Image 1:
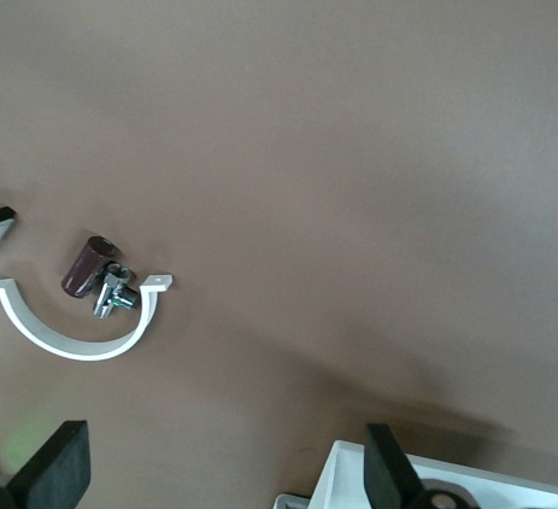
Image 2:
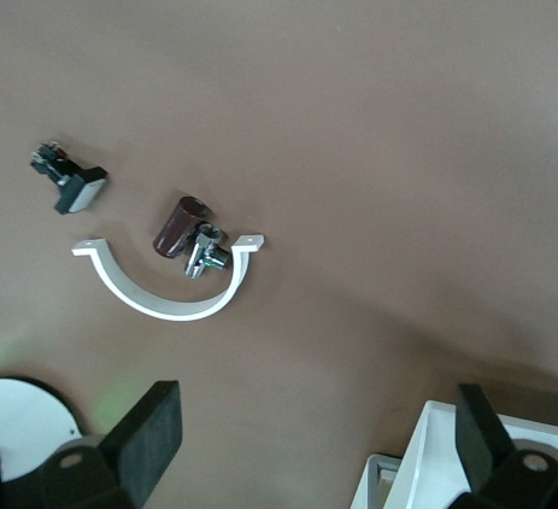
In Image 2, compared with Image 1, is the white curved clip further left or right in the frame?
right
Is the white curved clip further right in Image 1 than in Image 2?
no
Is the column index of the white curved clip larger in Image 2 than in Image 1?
yes
